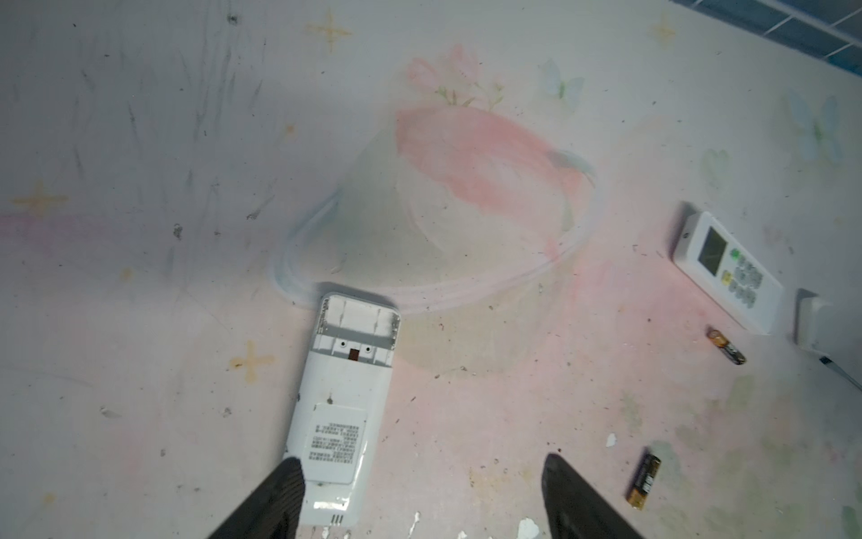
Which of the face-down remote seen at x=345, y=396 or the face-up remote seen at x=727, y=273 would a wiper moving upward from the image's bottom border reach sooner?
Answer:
the face-down remote
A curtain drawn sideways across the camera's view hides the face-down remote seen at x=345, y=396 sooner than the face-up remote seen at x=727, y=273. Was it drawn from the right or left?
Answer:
left
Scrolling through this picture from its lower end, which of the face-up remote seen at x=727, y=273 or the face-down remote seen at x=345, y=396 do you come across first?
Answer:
the face-down remote
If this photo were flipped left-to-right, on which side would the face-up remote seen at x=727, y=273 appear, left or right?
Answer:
left
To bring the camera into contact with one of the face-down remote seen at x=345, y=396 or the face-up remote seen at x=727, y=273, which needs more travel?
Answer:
the face-up remote
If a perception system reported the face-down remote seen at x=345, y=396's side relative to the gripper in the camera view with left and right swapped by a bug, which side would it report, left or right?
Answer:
right
